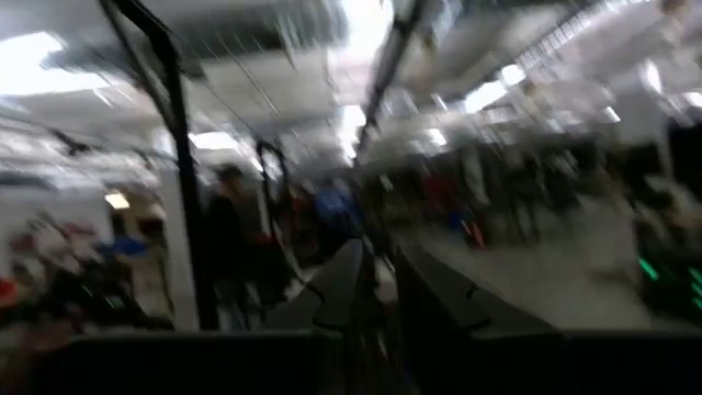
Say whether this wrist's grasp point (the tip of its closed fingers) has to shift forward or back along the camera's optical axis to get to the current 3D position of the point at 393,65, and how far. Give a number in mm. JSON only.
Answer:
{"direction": "forward", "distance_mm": 2676}

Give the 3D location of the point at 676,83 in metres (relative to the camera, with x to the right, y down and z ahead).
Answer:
(3.205, -1.090, 3.460)

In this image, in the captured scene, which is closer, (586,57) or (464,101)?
(586,57)

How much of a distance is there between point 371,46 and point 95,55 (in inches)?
86.94

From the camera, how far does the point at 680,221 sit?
312.1cm

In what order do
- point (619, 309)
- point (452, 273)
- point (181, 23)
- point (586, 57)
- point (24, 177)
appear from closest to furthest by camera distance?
point (452, 273) → point (181, 23) → point (619, 309) → point (586, 57) → point (24, 177)

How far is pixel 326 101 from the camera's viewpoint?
393.2 centimetres

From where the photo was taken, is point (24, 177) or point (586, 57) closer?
point (586, 57)

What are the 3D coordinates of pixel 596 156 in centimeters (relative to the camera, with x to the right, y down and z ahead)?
(307.7, -48.6, 439.7)

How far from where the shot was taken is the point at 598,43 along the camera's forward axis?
361.7 cm

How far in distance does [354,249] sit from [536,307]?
4.166m

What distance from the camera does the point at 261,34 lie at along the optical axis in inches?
112.27

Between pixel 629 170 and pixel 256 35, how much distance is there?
4.031 meters

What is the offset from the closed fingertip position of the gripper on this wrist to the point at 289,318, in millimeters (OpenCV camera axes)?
(-21, 3, -48)

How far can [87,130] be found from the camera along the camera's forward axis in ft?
12.146

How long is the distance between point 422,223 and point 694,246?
2.796m

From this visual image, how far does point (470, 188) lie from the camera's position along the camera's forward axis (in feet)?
16.540

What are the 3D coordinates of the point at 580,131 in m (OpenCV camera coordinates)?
(3.000, -0.832, 4.574)

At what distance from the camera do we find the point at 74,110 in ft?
10.990

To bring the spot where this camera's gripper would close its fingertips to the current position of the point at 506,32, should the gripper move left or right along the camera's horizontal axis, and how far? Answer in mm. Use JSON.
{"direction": "right", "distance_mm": 1497}

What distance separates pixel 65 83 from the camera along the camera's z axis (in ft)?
9.827

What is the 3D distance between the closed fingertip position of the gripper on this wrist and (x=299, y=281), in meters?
2.594

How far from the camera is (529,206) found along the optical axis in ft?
16.242

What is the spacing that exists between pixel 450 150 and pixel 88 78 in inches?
162.46

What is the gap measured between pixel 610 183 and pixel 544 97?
4.289 feet

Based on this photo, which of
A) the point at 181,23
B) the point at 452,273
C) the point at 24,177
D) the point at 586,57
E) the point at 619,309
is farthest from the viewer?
the point at 24,177

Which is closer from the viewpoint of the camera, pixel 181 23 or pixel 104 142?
pixel 181 23
